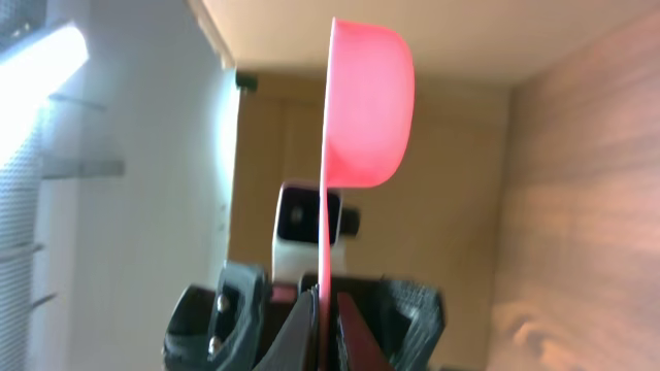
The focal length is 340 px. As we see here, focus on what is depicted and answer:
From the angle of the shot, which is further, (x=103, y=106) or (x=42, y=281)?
(x=103, y=106)

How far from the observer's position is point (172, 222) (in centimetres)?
220.4

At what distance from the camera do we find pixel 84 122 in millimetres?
2129

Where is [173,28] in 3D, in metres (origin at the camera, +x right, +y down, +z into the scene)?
(-1.006, -1.033, 2.185)

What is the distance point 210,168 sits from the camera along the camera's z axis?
7.256 ft

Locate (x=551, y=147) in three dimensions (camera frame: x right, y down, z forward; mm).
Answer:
(497, -82, 733)

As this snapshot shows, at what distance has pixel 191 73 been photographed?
7.213 ft

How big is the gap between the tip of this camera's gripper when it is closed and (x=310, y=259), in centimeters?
12.4

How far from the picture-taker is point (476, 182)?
35.92 inches

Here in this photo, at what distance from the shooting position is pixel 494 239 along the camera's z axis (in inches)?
35.86

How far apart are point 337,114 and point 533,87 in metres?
0.893

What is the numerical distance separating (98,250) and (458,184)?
2286 millimetres

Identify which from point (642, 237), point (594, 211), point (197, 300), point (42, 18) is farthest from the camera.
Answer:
point (42, 18)

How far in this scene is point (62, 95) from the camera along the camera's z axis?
195.4 cm

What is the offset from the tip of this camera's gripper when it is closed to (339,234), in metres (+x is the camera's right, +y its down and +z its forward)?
(0.009, -0.001, 0.134)

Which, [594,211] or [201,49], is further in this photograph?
[201,49]

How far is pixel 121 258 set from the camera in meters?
2.185

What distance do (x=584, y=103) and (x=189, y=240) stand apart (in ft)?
7.125

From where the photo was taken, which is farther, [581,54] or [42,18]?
[42,18]

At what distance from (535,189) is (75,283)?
262.2 cm

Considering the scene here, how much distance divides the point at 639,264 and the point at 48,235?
2.465 m

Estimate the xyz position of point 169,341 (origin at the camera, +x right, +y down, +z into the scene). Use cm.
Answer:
(-11.4, 11.4, 24.0)

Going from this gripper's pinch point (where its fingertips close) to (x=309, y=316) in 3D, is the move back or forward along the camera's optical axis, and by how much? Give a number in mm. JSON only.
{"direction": "back", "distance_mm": 19}

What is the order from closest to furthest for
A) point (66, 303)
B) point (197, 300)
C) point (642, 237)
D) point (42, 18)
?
1. point (197, 300)
2. point (642, 237)
3. point (42, 18)
4. point (66, 303)

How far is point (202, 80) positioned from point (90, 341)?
1.871 metres

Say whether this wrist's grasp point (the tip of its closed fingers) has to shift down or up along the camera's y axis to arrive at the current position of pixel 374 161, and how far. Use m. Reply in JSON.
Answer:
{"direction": "up", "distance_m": 0.043}

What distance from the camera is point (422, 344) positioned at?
13.9 centimetres
